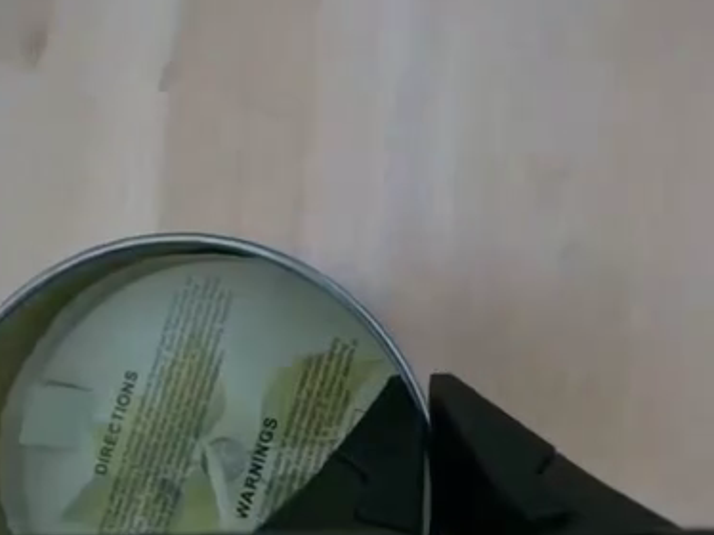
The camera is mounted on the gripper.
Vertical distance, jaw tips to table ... 66 millimeters
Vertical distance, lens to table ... 176 millimeters
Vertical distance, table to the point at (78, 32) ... 0 millimeters
